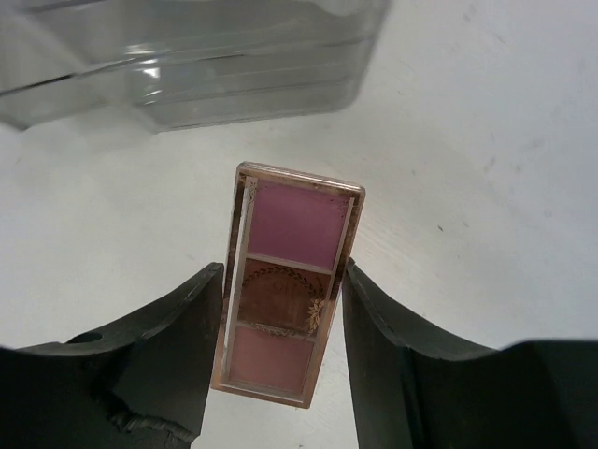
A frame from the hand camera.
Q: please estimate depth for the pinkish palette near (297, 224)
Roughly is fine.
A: 5 inches
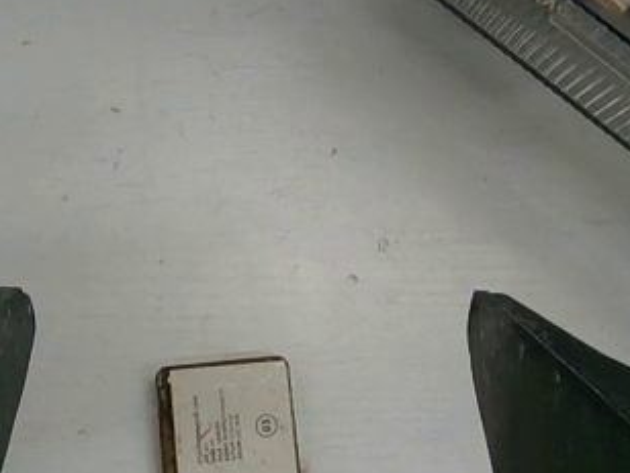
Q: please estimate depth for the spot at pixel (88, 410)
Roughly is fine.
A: 12 inches
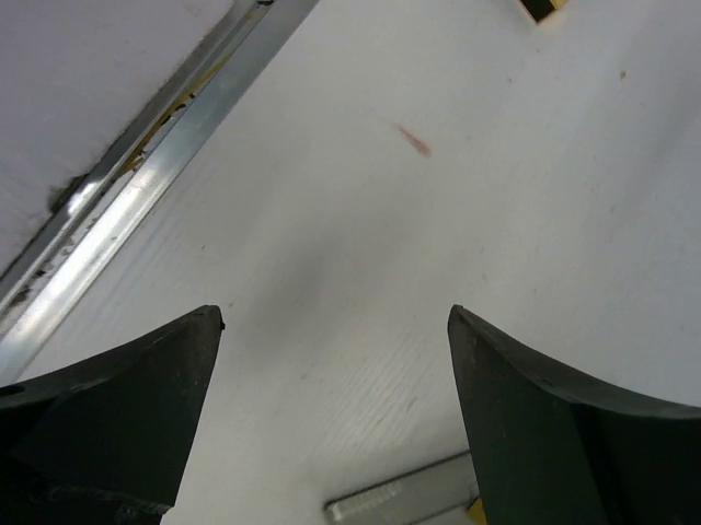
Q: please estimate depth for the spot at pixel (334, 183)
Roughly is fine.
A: 11 inches
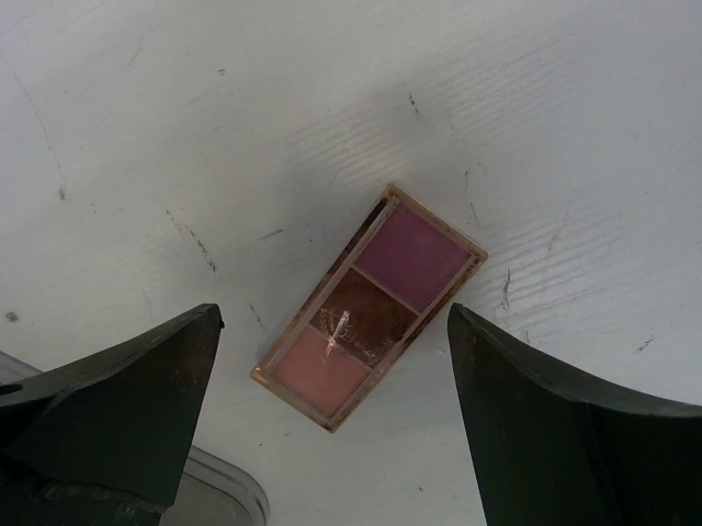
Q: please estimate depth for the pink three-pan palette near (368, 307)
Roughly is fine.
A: 7 inches
